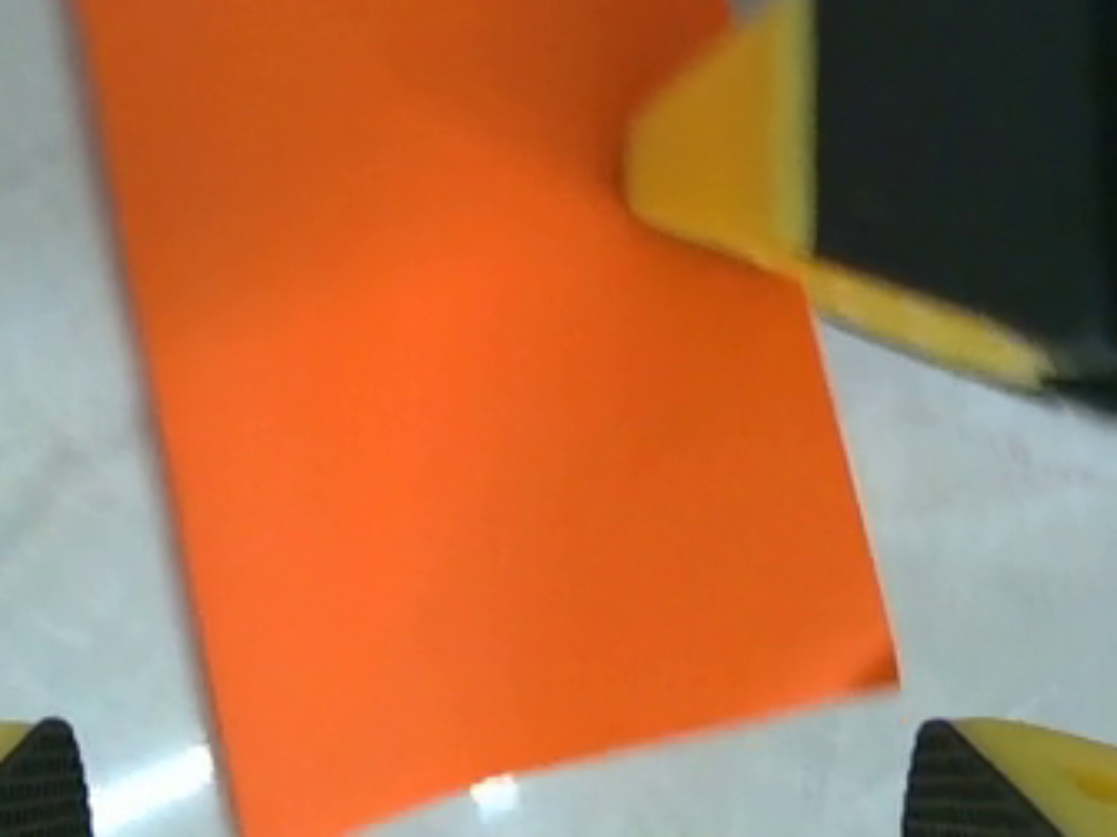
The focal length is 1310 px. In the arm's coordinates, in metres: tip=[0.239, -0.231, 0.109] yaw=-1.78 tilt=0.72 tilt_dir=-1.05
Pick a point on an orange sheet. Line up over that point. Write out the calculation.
Orange sheet: at (511, 475)
Going straight down, the gripper lands at: (100, 566)
Error right in the picture ≈ 0.062 m
Error up in the picture ≈ 0.008 m
Picture right, in the arm's axes = (cos(yaw), sin(yaw)) = (cos(-1.78), sin(-1.78)) = (-0.208, -0.978)
Picture up, in the arm's axes = (-sin(yaw), cos(yaw)) = (0.978, -0.208)
Move = error right × picture right + error up × picture up = 0.062 × (-0.208, -0.978) + 0.008 × (0.978, -0.208) = (-0.005, -0.062) m
Target = tip + move = (0.239, -0.231) + (-0.005, -0.062) = (0.234, -0.293) m
Distance to move = √((-0.005)² + (-0.062)²) = 0.062 m
Already lined up (within 0.02 m)? 0.062 ≥ 0.02, so no
